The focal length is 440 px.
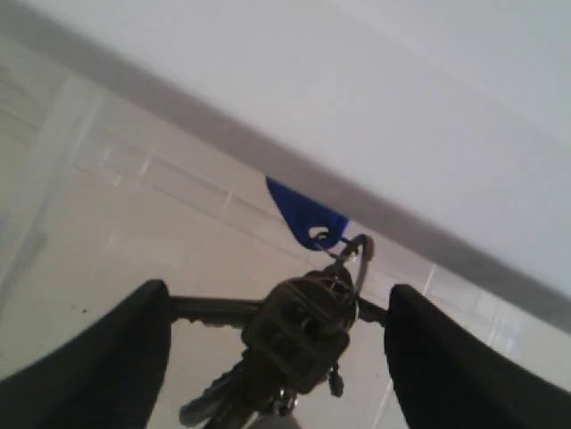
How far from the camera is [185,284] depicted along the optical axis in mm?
270

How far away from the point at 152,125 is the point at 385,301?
19.0 cm

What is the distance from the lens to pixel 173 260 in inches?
10.66

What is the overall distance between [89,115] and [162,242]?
0.292ft

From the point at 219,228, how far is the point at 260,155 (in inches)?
8.78

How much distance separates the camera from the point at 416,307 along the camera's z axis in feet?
0.34

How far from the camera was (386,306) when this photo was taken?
294 millimetres

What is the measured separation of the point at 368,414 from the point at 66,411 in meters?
0.26

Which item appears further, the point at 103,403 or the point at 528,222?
the point at 103,403

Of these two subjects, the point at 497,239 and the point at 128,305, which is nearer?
the point at 497,239

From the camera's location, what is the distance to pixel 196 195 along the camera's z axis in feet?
0.91

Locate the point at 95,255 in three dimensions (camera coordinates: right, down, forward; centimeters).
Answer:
(-11.2, 3.5, 26.2)

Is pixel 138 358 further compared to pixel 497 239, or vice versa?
pixel 138 358

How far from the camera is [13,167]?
0.26 metres

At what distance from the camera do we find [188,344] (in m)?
0.27

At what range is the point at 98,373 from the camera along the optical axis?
76 millimetres

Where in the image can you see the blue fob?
[303,217]

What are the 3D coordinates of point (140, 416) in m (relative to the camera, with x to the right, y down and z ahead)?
(-0.032, 0.049, 0.099)
